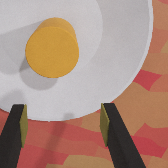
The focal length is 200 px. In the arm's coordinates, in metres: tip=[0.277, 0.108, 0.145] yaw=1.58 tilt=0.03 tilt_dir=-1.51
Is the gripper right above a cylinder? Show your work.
Cylinder: pixel (52, 48)
Going straight down, the gripper lands at: (64, 65)
Gap right in the picture: about -0.008 m
Gap up in the picture: about 0.032 m
Picture right, in the arm's axes = (cos(yaw), sin(yaw)) = (cos(1.58), sin(1.58)) = (-0.009, 1.000)
Picture up, in the arm's axes = (-sin(yaw), cos(yaw)) = (-1.000, -0.009)
Move = gap right * picture right + gap up * picture up = -0.008 * (-0.009, 1.000) + 0.032 * (-1.000, -0.009) = (-0.032, -0.008) m
Target = tip + move = (0.277, 0.108) + (-0.032, -0.008) = (0.245, 0.100) m
Distance to move = sqrt((-0.032)^2 + (-0.008)^2) = 0.033 m
Lined up (within 0.02 m)? 0.033 >= 0.02, so no
